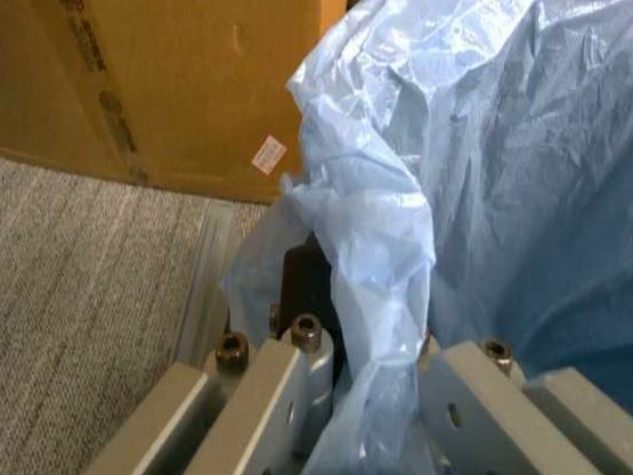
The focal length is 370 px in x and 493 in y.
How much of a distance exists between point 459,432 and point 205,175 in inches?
18.41

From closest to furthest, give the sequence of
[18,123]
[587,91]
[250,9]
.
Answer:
1. [587,91]
2. [250,9]
3. [18,123]

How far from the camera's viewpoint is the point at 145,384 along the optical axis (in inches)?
15.89

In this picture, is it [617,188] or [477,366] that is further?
[617,188]

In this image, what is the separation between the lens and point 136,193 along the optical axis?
528 millimetres

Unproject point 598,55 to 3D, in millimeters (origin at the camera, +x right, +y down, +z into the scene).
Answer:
(113, -55, 149)

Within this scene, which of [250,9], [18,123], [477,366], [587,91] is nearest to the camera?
[477,366]

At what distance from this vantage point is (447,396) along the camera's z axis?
0.083m

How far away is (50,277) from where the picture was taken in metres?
0.458

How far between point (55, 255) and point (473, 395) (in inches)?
21.61

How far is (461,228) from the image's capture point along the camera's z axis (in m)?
0.185

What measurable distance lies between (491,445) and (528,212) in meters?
0.141

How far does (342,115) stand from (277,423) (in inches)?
2.30

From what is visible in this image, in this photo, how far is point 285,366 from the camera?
0.273 feet

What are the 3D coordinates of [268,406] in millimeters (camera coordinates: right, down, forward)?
(-10, 26, 74)

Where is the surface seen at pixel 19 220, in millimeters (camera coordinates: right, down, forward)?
(-412, -18, 496)

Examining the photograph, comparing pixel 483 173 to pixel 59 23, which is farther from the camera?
pixel 59 23

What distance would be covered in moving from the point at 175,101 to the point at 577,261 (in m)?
0.407

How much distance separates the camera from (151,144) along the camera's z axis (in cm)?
47.6

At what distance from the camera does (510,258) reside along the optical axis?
0.647 feet

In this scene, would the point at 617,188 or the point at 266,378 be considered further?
the point at 617,188

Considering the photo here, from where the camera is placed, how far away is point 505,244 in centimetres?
19.4

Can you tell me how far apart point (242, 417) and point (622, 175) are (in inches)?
7.41
